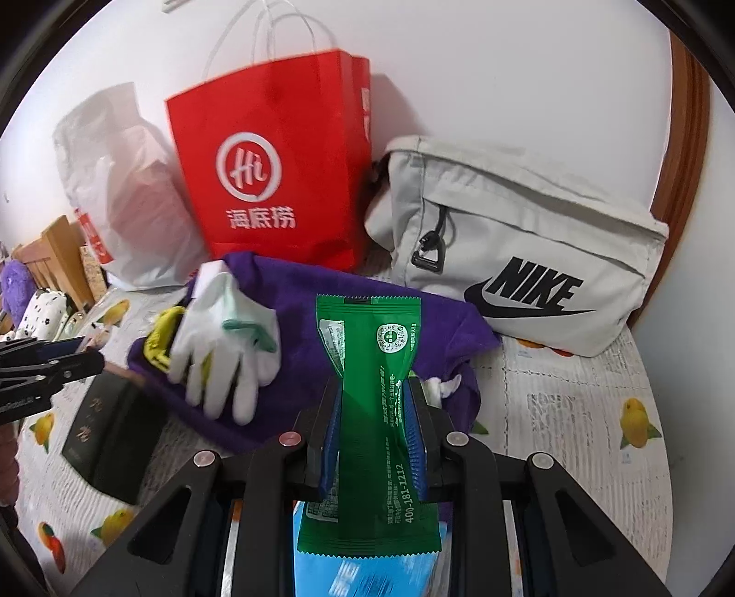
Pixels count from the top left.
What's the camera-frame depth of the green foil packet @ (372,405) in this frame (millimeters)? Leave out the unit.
110
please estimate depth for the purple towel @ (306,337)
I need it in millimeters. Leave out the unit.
292
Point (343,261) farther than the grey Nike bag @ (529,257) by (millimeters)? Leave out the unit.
117
